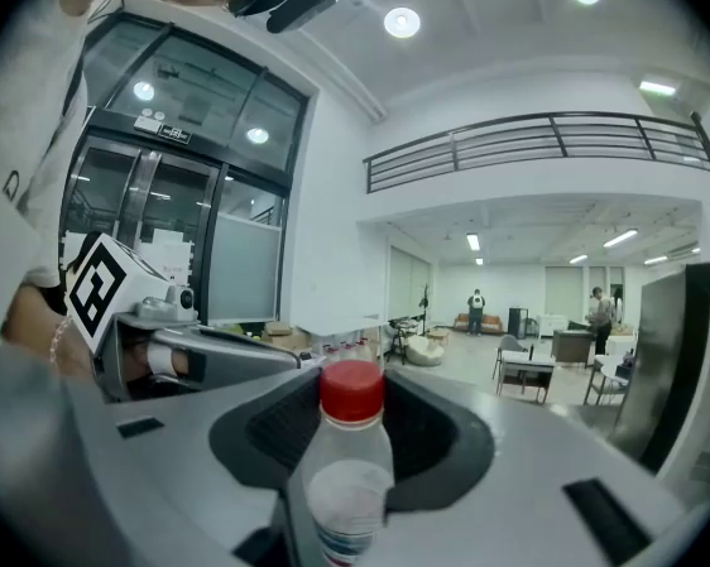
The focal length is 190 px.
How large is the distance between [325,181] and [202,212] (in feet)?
5.679

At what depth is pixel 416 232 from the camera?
4.344 m

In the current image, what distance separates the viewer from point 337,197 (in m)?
2.844

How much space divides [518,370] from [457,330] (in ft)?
15.436

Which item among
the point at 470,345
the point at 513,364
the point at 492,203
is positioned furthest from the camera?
the point at 470,345

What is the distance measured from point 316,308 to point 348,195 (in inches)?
76.27

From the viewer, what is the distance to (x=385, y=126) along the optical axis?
314.3 centimetres

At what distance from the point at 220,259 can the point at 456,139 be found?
12.075ft

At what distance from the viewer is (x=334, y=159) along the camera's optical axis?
8.947ft

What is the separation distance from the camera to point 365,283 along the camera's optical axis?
3553 millimetres

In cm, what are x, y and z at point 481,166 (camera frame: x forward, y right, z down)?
(196.0, 166.1, -152.1)

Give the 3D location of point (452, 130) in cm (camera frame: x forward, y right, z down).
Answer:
(225.7, 152.4, -235.8)

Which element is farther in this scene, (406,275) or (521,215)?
(406,275)

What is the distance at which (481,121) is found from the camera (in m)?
1.990

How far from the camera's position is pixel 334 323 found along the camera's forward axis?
2.424 m

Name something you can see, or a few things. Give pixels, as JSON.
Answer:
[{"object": "clear red-capped plastic bottle", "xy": [350, 483]}]

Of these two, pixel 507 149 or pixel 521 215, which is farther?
pixel 521 215

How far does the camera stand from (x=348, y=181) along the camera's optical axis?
300.1 cm
